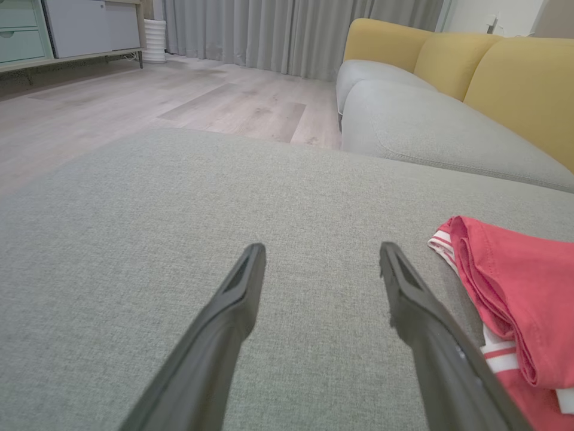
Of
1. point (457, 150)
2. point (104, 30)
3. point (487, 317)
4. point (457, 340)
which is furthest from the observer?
point (104, 30)

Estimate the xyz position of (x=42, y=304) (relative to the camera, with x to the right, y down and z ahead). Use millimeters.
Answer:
(-157, 58, 197)

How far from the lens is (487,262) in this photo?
0.200 metres

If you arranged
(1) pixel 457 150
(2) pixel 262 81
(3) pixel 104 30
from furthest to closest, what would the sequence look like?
(2) pixel 262 81
(3) pixel 104 30
(1) pixel 457 150

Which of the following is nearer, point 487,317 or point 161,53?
point 487,317

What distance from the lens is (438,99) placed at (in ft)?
3.699

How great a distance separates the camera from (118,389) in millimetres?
160

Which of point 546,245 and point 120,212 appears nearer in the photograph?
point 546,245

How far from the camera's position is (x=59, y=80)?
2.063 meters

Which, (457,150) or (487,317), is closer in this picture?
(487,317)

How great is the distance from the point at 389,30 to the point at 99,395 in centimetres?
295.1

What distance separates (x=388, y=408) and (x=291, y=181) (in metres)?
0.246

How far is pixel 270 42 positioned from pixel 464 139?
3.321 metres

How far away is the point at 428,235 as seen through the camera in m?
0.273

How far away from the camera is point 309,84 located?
10.261 feet

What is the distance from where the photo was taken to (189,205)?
11.39 inches

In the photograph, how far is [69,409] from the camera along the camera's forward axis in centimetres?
15.2

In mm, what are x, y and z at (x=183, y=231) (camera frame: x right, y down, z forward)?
(-86, 14, 257)

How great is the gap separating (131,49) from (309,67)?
184.2 centimetres

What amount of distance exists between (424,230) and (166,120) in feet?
5.351

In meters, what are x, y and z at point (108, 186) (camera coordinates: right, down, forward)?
(-0.181, -0.029, 0.316)

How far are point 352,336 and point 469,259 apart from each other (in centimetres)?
10.9

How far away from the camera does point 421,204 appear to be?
32.2cm
